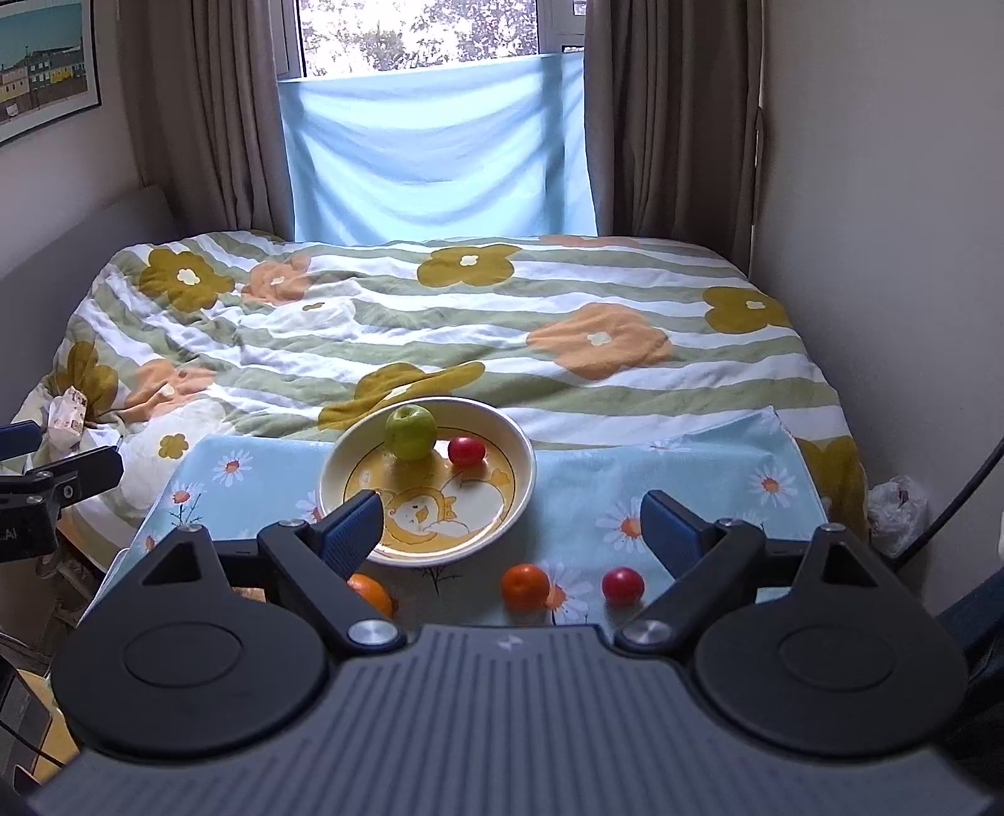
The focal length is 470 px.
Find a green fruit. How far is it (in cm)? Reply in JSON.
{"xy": [409, 437], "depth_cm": 42.7}
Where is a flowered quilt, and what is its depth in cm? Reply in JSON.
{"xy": [597, 341], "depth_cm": 92.3}
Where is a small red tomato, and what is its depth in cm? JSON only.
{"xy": [622, 585], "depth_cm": 31.9}
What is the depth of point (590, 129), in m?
1.297
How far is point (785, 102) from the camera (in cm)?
95.8
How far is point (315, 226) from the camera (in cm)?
165.0
